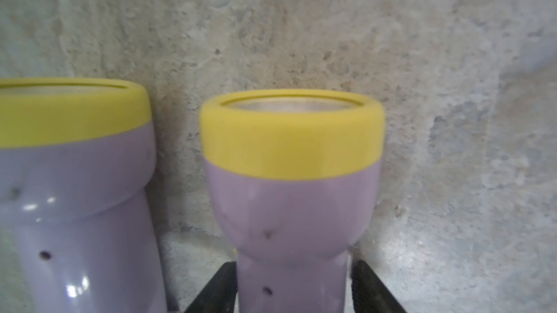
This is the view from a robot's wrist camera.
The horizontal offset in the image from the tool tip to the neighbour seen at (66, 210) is 6.2 centimetres left.
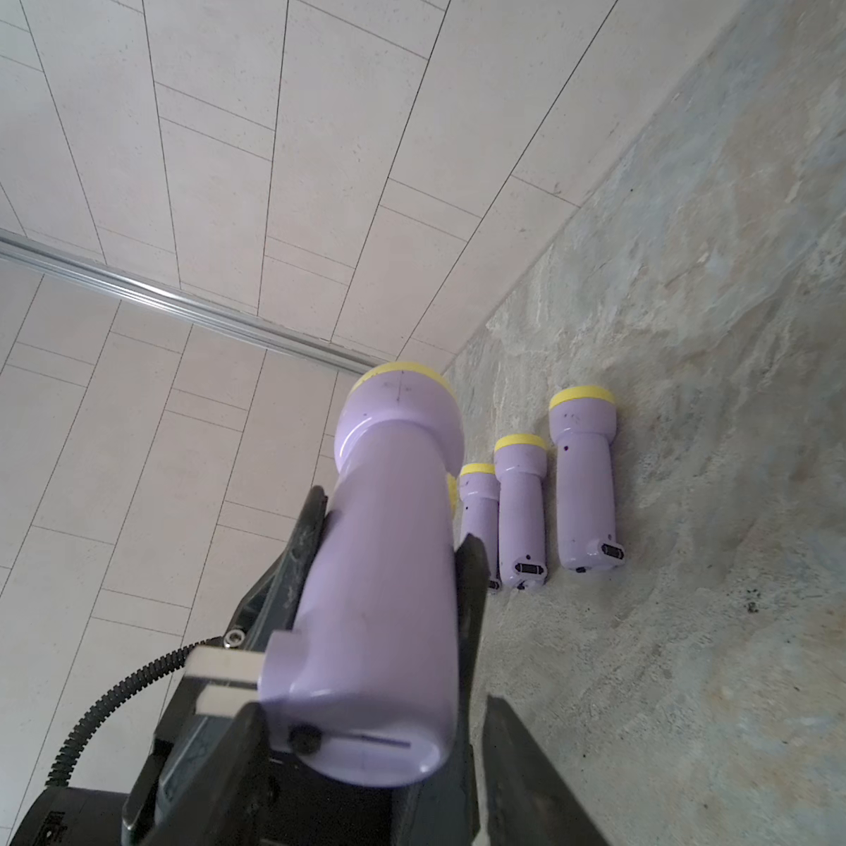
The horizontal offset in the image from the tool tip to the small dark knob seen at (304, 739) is 1.3 centimetres left.
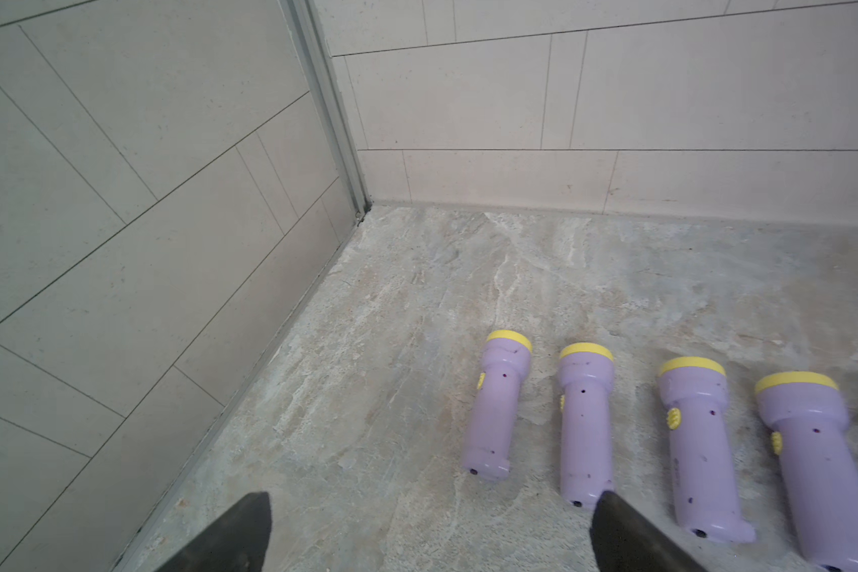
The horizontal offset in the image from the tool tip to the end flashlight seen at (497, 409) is 5.5 centimetres right.
